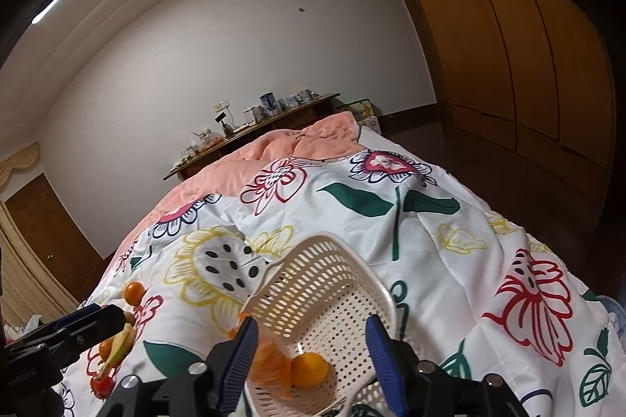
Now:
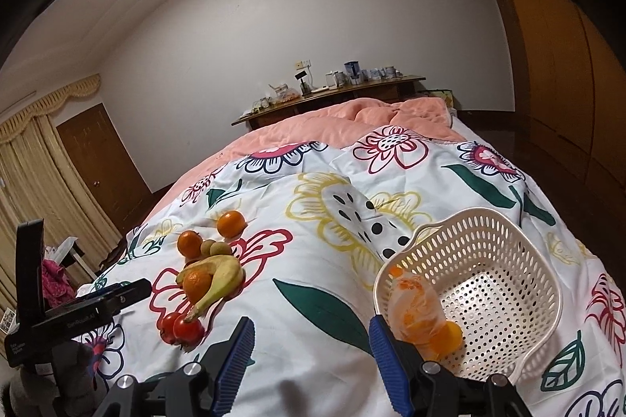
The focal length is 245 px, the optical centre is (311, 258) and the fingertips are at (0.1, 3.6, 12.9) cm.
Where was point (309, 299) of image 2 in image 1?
[163, 353]
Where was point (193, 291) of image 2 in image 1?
[104, 356]
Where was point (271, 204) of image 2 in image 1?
[160, 270]
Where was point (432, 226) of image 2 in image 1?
[276, 265]
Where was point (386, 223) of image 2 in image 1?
[262, 264]
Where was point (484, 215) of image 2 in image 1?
[323, 240]
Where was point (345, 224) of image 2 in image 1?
[210, 279]
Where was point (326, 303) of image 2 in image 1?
[175, 355]
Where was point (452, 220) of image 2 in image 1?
[292, 254]
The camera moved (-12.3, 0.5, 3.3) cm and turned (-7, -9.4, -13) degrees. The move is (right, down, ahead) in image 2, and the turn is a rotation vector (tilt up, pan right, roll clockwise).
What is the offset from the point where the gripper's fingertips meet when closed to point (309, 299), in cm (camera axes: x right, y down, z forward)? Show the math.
In image 1: (163, 353)
Lens distortion: too large to triangulate
Estimated depth: about 18.9 cm
Right of the camera = (x - centre x) * depth / focal length = (309 - 311) * 18.9 / 245 = -0.2 cm
Down from the camera = (y - centre y) * depth / focal length = (299 - 258) * 18.9 / 245 = 3.2 cm
Offset = (right, down, depth) - fingertips = (-0.2, 3.2, 18.9) - (0.1, 3.6, 12.9) = (-0.3, -0.4, 6.0) cm
If I closed now, would that point be between the fingertips? no
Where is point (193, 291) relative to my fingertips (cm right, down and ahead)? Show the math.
In image 1: (104, 356)
Lens distortion: too large to triangulate
Estimated depth: about 23.2 cm
Right of the camera: about -12.3 cm
Down from the camera: about 3.5 cm
Offset = (right, down, depth) - fingertips = (-12.3, 3.5, 23.2) - (0.1, 3.6, 12.9) = (-12.4, -0.1, 10.3) cm
If I closed now, would that point be between the fingertips? no
